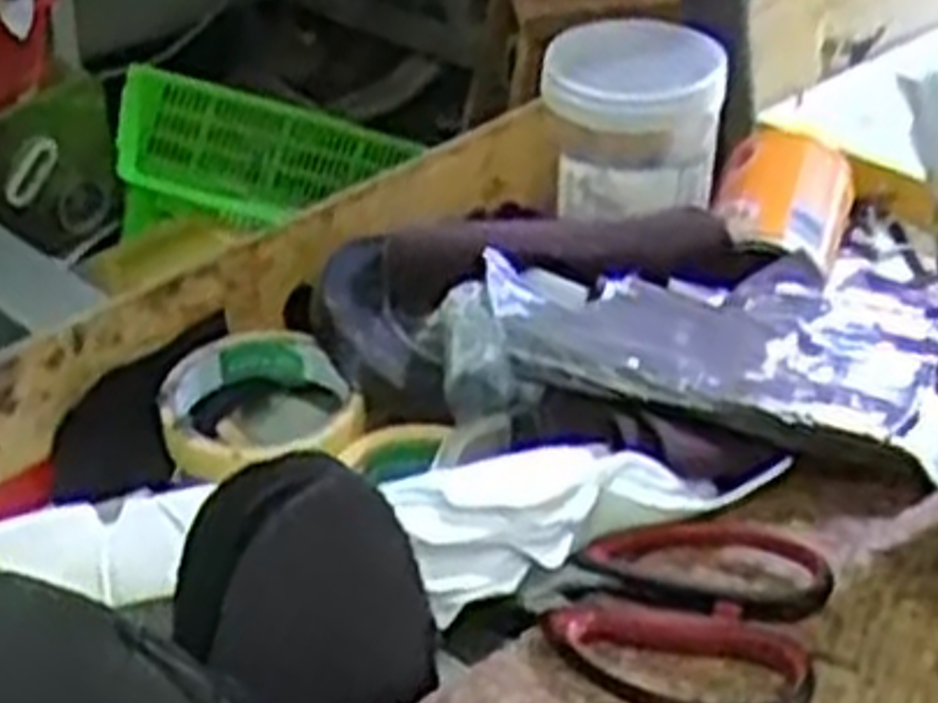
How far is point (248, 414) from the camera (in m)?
0.71
